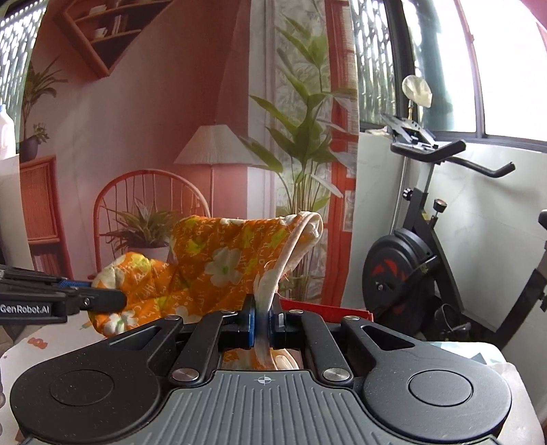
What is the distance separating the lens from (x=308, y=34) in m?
0.737

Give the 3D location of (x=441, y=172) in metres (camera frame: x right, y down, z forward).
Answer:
(0.836, -0.261, 1.060)

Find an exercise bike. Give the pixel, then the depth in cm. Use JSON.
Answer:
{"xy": [417, 266], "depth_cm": 88.8}

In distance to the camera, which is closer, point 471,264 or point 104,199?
point 104,199

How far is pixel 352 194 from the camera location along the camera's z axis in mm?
907

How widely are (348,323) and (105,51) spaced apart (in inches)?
39.27

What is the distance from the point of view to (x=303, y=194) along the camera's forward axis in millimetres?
865

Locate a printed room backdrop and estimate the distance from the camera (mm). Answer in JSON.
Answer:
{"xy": [153, 136], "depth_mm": 711}

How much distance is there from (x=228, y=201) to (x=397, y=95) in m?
1.349

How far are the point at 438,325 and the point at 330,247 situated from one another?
483 millimetres

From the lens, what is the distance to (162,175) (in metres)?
0.747

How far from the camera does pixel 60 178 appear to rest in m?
0.644

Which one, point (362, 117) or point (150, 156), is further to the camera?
point (362, 117)

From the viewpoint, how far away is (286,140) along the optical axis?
811mm

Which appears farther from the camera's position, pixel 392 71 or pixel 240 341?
pixel 392 71

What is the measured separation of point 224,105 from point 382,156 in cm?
89.5

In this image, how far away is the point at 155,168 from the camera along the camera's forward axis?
2.414 feet

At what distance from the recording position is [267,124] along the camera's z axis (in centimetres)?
78.5

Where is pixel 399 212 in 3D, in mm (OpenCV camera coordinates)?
(700, -62, 1309)
